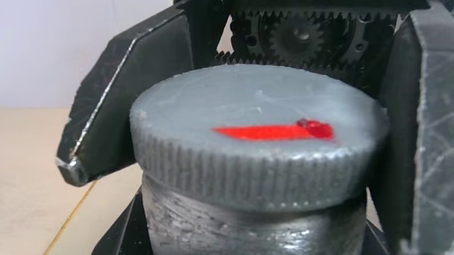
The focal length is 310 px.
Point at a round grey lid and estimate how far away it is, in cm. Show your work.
Position in the image: (252, 137)
Opposite edges: (132, 128), (378, 147)
Size in the image = √((378 - 132)² + (147 - 128)²) = 247 px
Real size ≈ 4.2 cm
Distance = focal length · real size / size in the image = 310 · 4.2 / 247 = 5.3 cm
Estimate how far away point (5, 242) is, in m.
0.331
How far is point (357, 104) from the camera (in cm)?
5.9
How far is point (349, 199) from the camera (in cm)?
5.3
